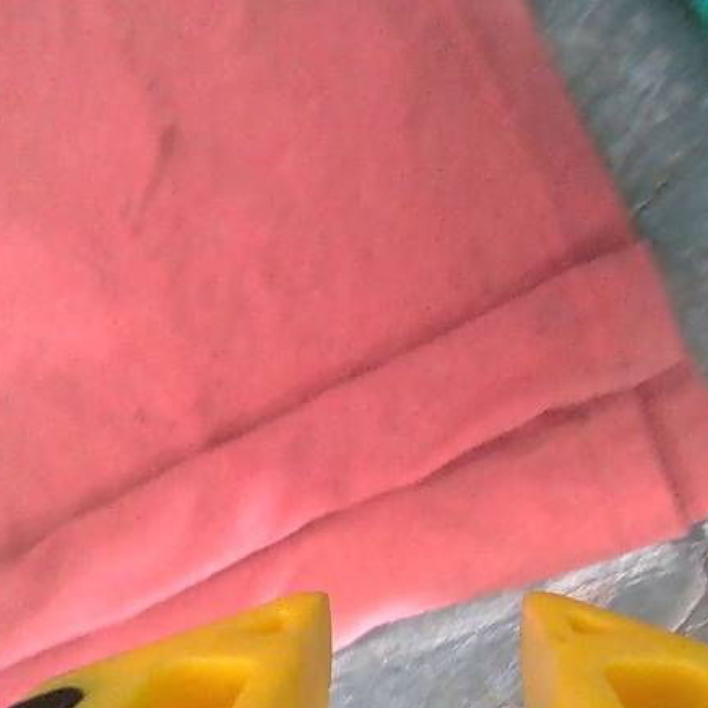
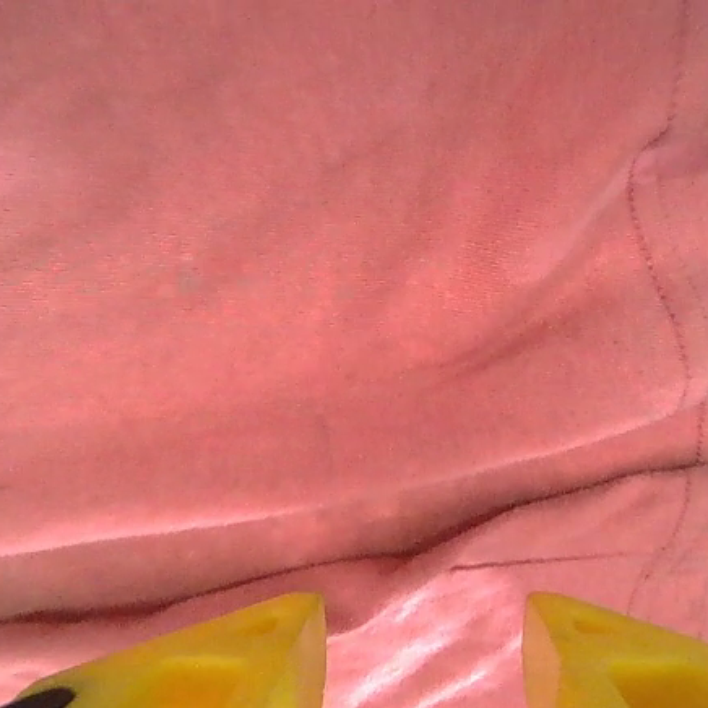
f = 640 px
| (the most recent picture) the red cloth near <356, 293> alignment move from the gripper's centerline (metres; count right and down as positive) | (-0.01, -0.03) |
